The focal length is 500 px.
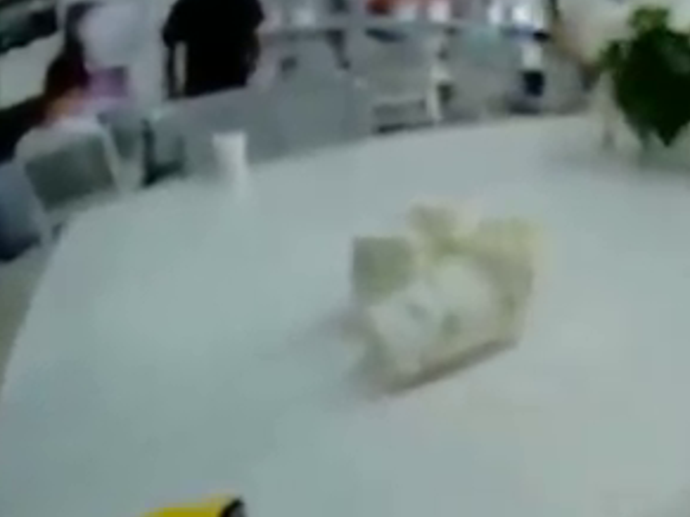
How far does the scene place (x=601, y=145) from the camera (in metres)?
0.958

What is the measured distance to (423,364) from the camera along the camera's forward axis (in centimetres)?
33.5

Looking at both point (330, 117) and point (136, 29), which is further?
point (136, 29)

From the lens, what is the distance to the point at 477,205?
0.664 m

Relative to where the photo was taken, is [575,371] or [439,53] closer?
[575,371]

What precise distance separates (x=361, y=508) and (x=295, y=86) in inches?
41.22

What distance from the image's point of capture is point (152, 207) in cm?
89.7

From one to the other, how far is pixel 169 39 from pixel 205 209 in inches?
73.66

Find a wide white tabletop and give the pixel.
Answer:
[183,347]

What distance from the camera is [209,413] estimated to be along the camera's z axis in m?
0.348

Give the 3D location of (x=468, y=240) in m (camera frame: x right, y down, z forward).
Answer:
(0.088, -0.013, 0.353)

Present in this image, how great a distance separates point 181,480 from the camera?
290mm

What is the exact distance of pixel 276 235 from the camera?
0.655 metres

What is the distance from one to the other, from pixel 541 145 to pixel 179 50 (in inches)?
77.79

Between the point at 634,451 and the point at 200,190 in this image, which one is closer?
the point at 634,451

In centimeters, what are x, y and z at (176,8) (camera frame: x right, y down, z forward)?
(-92.1, -118.7, 219.3)

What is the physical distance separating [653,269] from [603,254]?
0.058 meters

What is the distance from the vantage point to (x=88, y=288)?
602 millimetres
